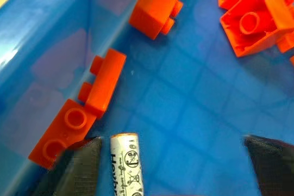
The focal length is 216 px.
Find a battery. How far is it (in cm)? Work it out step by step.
Location: (130, 188)
Opposite edges: (113, 189), (143, 186)
Apparent span = sqrt((143 - 113)^2 + (189 - 186)^2) = 30 px
Physical span: about 1.3 cm
Depth = focal length * physical span / apparent span = 216 * 1.3 / 30 = 9.4 cm
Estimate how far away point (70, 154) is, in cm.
7.0
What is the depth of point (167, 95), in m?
0.125
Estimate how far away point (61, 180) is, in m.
0.062
